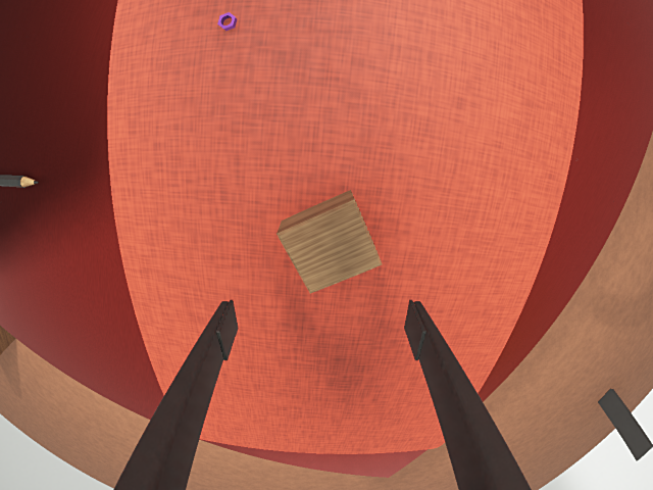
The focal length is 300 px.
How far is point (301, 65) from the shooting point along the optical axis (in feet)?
0.495

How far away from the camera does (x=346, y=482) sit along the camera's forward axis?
1648mm

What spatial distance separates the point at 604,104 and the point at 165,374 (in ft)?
1.530

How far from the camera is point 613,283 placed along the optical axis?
3.357 ft

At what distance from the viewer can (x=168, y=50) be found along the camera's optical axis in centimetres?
14.1

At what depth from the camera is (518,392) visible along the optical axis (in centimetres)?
129.2

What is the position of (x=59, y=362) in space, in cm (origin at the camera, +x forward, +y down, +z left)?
(25.9, 15.2, 34.5)

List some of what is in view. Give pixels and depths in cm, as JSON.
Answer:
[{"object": "nut", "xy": [223, 18], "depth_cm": 13.4}, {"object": "block", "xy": [329, 242], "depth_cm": 16.8}]

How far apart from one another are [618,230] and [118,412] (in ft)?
9.460

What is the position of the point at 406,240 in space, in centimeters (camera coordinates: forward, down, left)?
(19.6, -0.3, -5.3)

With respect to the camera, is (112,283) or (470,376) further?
(470,376)

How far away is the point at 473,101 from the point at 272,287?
18.4cm

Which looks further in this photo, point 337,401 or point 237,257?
point 337,401

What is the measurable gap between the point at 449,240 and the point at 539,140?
0.330 ft

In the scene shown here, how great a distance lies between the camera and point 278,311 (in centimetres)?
21.7

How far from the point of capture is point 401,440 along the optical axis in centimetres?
30.1

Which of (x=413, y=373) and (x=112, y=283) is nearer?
(x=112, y=283)

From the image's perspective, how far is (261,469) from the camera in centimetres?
154.9
